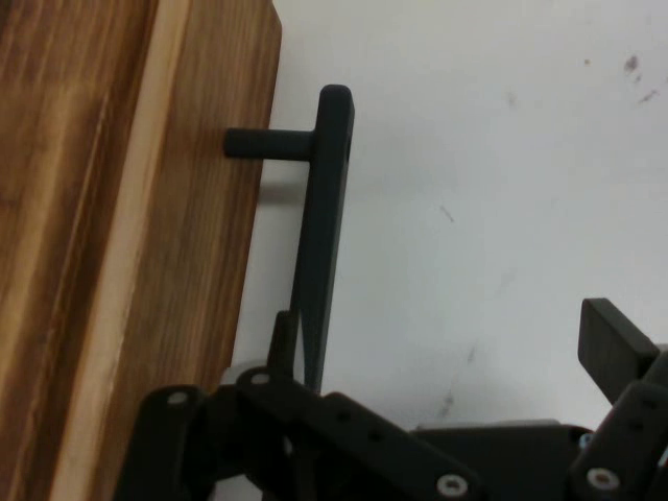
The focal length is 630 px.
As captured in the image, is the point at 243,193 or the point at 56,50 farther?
the point at 243,193

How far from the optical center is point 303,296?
0.240m

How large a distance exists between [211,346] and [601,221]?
0.622 ft

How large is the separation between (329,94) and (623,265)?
0.513ft

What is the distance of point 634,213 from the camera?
11.83 inches

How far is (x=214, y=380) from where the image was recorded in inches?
10.52

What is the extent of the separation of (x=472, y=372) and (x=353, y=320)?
60 mm

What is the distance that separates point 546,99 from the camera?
0.326 m

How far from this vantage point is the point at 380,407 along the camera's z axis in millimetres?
291

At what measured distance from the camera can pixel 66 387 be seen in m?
0.177

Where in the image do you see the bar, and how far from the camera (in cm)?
(326,230), 24.6 cm

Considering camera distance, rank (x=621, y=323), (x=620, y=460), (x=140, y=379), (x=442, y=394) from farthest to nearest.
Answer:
(x=442, y=394) > (x=140, y=379) > (x=621, y=323) > (x=620, y=460)

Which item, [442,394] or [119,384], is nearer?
[119,384]

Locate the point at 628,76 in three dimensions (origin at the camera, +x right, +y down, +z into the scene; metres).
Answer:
(0.149, -0.088, 0.323)

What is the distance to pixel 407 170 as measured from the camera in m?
0.325

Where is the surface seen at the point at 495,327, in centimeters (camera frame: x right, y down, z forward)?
(7.4, 3.6, 29.4)

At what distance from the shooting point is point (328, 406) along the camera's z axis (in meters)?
0.117

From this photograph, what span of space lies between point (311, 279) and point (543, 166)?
0.474 feet
